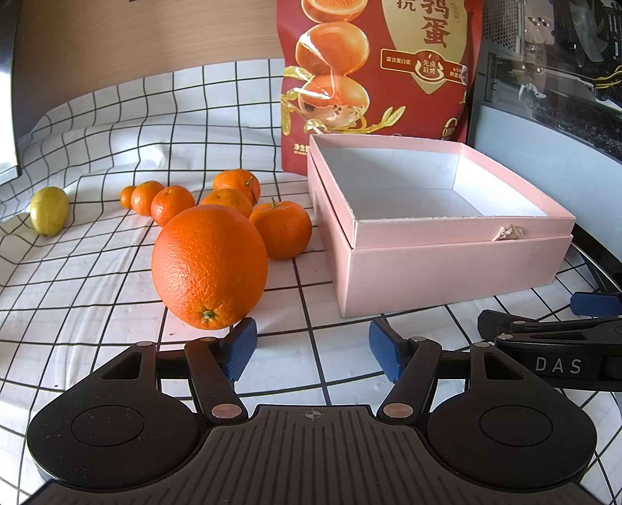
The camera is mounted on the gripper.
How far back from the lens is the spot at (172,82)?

The depth is 13.1 inches.

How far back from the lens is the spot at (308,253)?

The depth is 9.2 inches.

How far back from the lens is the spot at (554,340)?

The depth is 3.6 inches.

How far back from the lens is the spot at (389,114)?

The depth is 11.9 inches.

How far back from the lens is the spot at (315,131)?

The depth is 13.2 inches.

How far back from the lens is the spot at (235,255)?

The depth is 5.7 inches.

